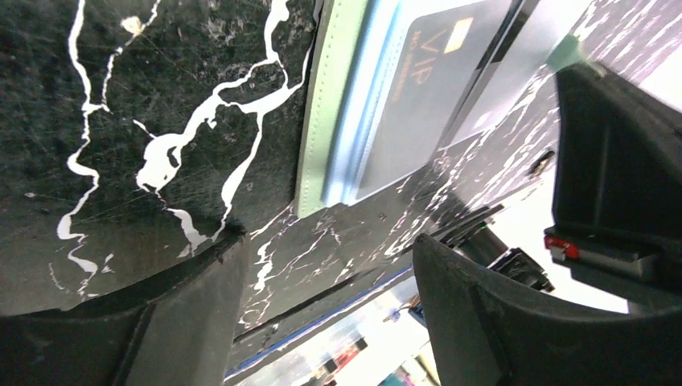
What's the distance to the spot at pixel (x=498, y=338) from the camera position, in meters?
0.073 meters

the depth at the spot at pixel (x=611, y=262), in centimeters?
15.0 centimeters

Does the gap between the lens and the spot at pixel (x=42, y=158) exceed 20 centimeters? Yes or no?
no

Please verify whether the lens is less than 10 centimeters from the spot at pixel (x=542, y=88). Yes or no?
no

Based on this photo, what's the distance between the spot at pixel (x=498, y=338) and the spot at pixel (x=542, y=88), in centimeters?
24.1 centimeters

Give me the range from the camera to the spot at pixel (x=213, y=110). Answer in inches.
3.6 inches

